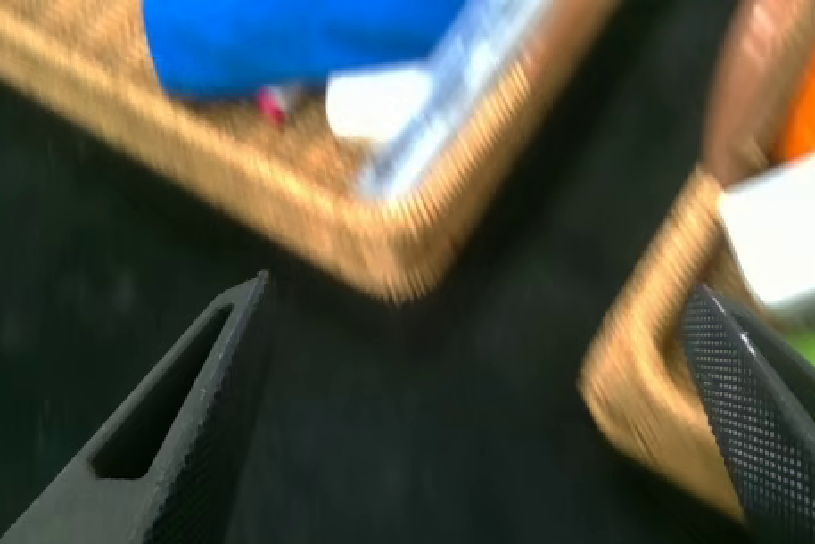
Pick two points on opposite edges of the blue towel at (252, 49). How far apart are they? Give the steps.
Real size: about 13.3 cm
Edges: (150, 49), (430, 49)
Size in the image = 430 - 150 = 280 px
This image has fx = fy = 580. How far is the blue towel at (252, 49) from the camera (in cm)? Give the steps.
Depth = focal length * real size / size in the image = 580 * 13.3 / 280 = 27.6 cm
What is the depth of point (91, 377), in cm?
26.3
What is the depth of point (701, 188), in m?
0.21
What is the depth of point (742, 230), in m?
0.21
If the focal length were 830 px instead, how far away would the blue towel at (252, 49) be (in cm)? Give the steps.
Depth = focal length * real size / size in the image = 830 * 13.3 / 280 = 39.4 cm
